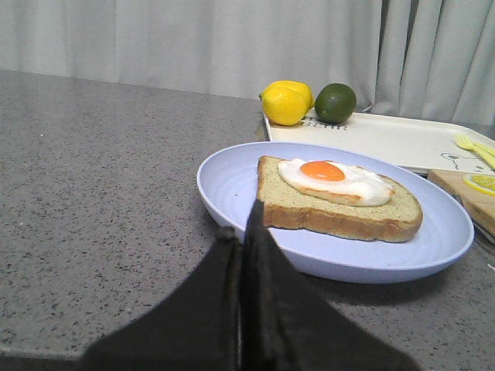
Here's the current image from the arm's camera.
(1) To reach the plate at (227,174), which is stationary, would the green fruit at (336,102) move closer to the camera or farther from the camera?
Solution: closer
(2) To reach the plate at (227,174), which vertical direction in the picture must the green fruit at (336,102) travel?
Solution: down
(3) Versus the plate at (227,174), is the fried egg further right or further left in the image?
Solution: right
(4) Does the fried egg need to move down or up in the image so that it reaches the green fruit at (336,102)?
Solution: up
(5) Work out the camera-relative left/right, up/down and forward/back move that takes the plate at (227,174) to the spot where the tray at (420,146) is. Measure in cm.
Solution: 28.4 right; 3.9 up; 22.2 forward
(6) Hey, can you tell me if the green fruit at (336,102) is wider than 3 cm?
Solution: yes
